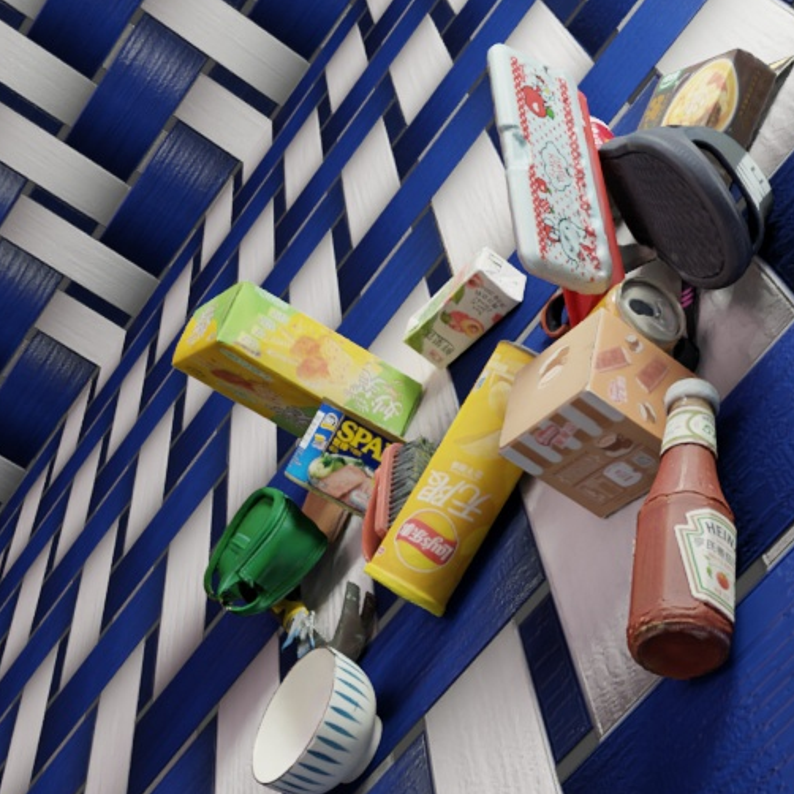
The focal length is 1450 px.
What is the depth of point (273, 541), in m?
1.336
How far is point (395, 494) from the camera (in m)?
1.202
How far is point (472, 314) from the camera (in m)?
1.344
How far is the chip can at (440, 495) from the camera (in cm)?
113.0
